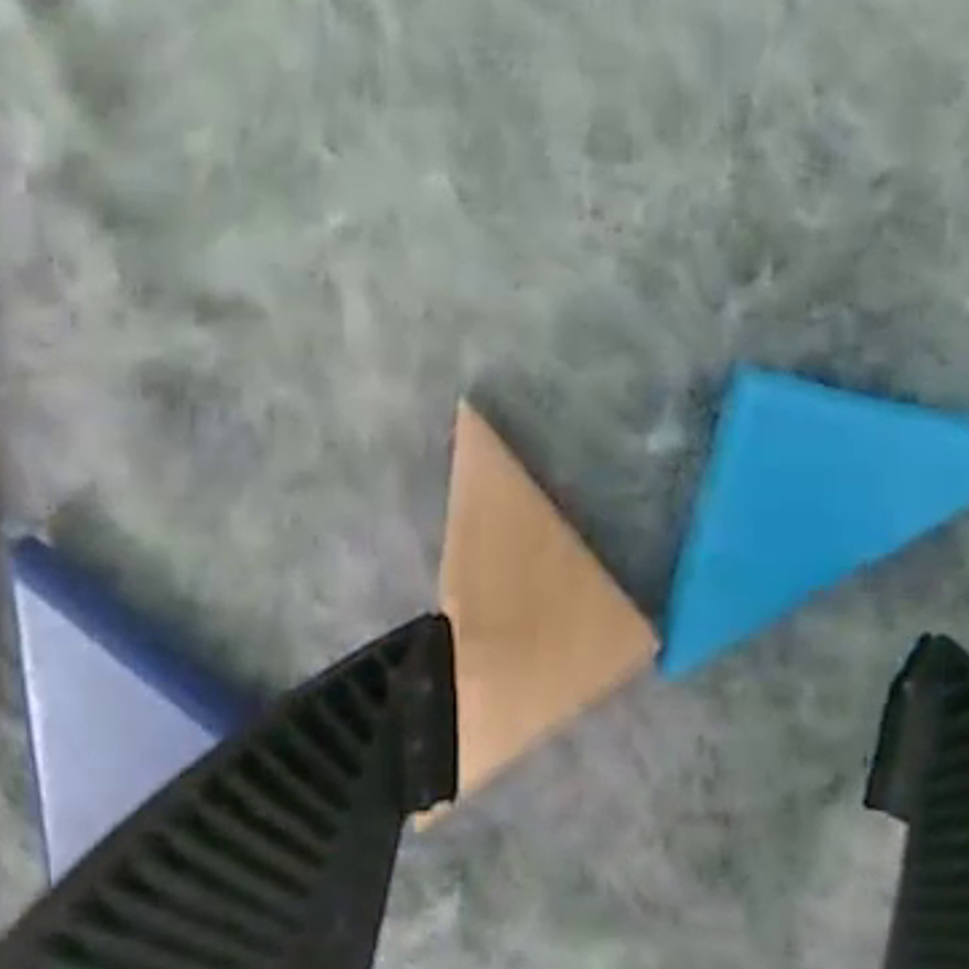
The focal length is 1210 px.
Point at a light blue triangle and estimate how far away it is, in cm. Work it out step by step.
Location: (820, 497)
Edge pixels: (745, 365), (861, 565)
Apparent size = sqrt((861 - 745)^2 + (565 - 365)^2) = 231 px
Real size: about 2.6 cm
Depth = focal length * real size / apparent size = 1210 * 2.6 / 231 = 13.6 cm
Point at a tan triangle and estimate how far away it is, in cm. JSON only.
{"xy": [519, 632], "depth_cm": 13.5}
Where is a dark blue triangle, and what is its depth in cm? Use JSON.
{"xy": [97, 693], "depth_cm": 13.3}
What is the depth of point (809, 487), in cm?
12.9
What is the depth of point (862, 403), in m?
0.13
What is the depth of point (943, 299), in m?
0.13
